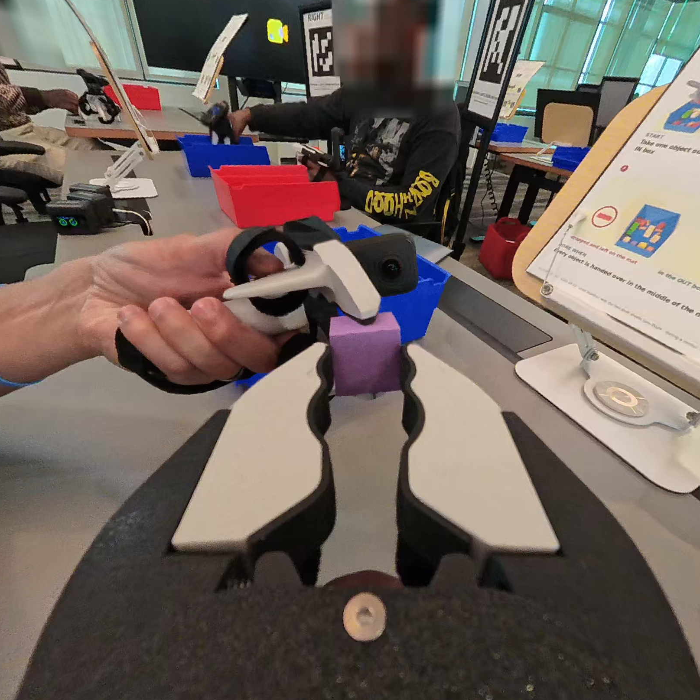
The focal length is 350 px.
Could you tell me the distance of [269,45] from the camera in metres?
3.235

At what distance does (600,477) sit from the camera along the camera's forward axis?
1.090 feet

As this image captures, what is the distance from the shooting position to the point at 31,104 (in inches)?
68.86

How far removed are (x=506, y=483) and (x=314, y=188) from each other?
982 millimetres

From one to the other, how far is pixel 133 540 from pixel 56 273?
0.788 feet

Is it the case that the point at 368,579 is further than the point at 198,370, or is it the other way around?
the point at 368,579

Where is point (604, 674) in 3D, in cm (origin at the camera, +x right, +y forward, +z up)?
(3.2, 3.9, -4.1)

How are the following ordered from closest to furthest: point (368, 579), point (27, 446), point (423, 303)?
1. point (368, 579)
2. point (27, 446)
3. point (423, 303)

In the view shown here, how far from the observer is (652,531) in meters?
0.287

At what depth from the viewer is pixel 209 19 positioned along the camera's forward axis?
9.946 feet

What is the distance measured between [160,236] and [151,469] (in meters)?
0.682

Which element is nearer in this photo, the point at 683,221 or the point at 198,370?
the point at 198,370

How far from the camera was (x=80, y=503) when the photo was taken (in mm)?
291

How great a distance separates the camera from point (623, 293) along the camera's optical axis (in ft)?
1.075

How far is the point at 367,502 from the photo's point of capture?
0.987 ft

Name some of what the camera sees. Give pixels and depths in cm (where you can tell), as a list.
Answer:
- grey counter [88, 432]: 35.0 cm
- instruction stand [628, 414]: 39.4 cm
- blue bin [421, 292]

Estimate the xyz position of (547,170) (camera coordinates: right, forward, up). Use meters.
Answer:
(1.232, 2.174, 1.088)

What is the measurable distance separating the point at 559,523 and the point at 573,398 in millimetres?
437
